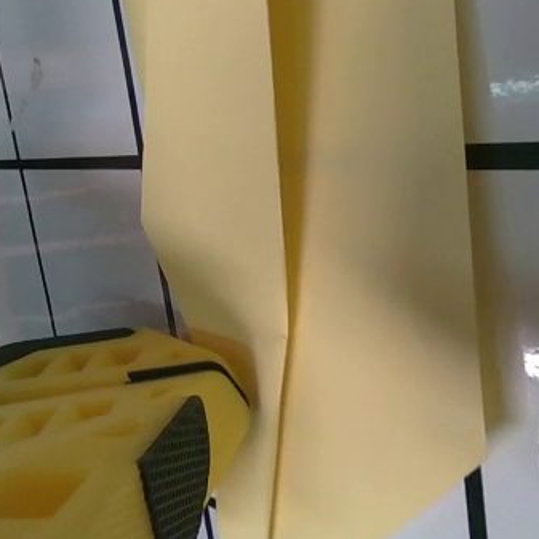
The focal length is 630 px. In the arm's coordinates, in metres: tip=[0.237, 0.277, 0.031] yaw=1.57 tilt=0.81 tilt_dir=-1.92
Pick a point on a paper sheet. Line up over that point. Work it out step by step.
Paper sheet: pixel (384, 429)
Where the gripper would land: (454, 377)
Gap right in the picture ≈ -0.017 m
Gap up in the picture ≈ -0.017 m
Picture right, in the arm's axes = (cos(yaw), sin(yaw)) = (cos(1.57), sin(1.57)) = (0.001, 1.000)
Picture up, in the arm's axes = (-sin(yaw), cos(yaw)) = (-1.000, 0.001)
Move = gap right · picture right + gap up · picture up = -0.017 · (0.001, 1.000) + (-0.017) · (-1.000, 0.001) = (0.017, -0.017) m
Target = tip + move = (0.237, 0.277) + (0.017, -0.017) = (0.254, 0.260) m
Length of the move = √(0.017² + (-0.017)²) = 0.024 m
Lined up to begin with (within 0.02 m)? 0.024 ≥ 0.02, so no
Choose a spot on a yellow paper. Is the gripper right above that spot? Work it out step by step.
Yellow paper: pixel (210, 192)
Where the gripper would land: (454, 377)
Gap right in the picture ≈ -0.058 m
Gap up in the picture ≈ 0.026 m
Picture right, in the arm's axes = (cos(yaw), sin(yaw)) = (cos(1.57), sin(1.57)) = (0.001, 1.000)
Picture up, in the arm's axes = (-sin(yaw), cos(yaw)) = (-1.000, 0.001)
Move = gap right · picture right + gap up · picture up = -0.058 · (0.001, 1.000) + 0.026 · (-1.000, 0.001) = (-0.026, -0.058) m
Target = tip + move = (0.237, 0.277) + (-0.026, -0.058) = (0.211, 0.219) m
Length of the move = √((-0.026)² + (-0.058)²) = 0.064 m
Lined up (within 0.02 m)? 0.064 ≥ 0.02, so no
